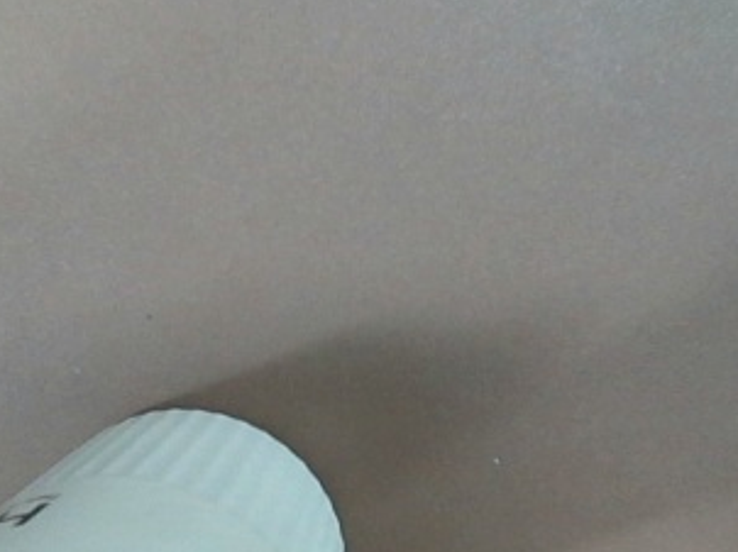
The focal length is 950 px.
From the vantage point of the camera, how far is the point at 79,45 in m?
0.227

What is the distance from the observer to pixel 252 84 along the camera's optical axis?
225mm

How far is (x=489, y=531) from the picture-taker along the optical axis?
0.234 metres

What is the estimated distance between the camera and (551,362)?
227 mm

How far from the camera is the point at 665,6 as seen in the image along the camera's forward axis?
8.45 inches

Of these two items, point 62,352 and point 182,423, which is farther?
point 62,352

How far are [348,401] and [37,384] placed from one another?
0.080 meters

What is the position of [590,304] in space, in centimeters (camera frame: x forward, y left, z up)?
(22.5, -5.2, -0.7)

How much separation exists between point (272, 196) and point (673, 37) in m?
0.097

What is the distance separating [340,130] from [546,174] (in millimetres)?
48

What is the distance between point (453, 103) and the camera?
0.221 m

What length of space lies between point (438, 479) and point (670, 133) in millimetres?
99

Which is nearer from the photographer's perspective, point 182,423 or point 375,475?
point 182,423

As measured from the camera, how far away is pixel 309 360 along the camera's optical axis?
0.762 feet

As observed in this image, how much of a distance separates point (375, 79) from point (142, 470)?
10.3 cm

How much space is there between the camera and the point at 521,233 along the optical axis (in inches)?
8.82

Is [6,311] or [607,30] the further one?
[6,311]

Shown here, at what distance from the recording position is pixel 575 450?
0.230m

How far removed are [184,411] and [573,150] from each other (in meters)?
0.109

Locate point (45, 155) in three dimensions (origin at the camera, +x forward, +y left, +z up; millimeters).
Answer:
(231, 78, 29)

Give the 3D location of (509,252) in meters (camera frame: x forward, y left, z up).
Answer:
(0.225, -0.033, 0.005)
